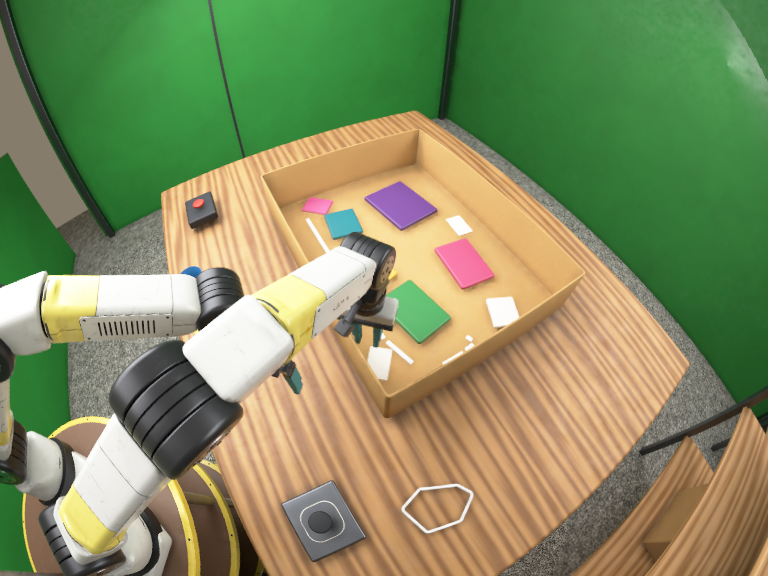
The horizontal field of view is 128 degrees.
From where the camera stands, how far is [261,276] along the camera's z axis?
1052 millimetres

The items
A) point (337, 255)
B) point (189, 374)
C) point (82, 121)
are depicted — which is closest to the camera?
point (189, 374)

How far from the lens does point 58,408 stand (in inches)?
48.97

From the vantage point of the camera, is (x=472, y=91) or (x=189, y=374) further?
(x=472, y=91)

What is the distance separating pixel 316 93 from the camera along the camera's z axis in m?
2.39

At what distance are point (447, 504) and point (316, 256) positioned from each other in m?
0.82

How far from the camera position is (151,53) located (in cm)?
147.6

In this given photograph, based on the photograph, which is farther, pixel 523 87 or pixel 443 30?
pixel 443 30

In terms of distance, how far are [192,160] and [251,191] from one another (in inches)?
56.28

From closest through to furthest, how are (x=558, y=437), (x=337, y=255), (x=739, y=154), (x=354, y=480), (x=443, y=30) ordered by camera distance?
(x=337, y=255)
(x=354, y=480)
(x=558, y=437)
(x=739, y=154)
(x=443, y=30)

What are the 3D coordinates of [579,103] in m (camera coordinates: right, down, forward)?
(1.351, -1.275, 1.865)

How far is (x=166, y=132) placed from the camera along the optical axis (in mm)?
1947

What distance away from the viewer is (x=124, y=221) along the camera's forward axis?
7.235ft

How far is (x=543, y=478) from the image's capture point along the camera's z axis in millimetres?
701

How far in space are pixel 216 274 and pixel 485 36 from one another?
9.712 ft

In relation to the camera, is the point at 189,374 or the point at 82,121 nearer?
the point at 189,374

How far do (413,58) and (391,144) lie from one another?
6.307 ft

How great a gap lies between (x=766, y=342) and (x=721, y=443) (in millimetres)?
684

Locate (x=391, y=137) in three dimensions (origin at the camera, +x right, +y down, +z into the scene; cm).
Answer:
(2.9, -58.6, 124.9)

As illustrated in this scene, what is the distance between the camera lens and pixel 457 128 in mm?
3081

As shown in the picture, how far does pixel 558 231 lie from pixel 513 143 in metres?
1.77

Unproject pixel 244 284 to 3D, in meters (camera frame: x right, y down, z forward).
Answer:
(-0.444, -0.011, 1.032)

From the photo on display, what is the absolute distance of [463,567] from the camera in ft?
1.91
